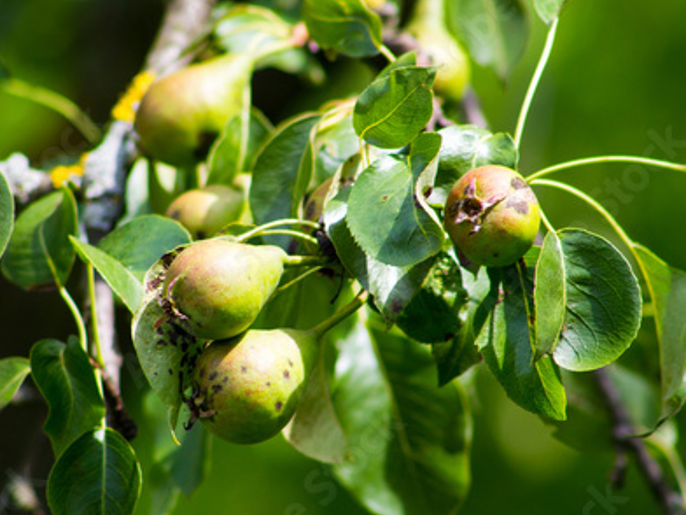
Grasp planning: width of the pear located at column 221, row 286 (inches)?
Somewhere near 1.1 inches.
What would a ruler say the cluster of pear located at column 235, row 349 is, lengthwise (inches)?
About 2.4 inches.
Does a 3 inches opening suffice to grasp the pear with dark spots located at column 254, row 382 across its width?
yes
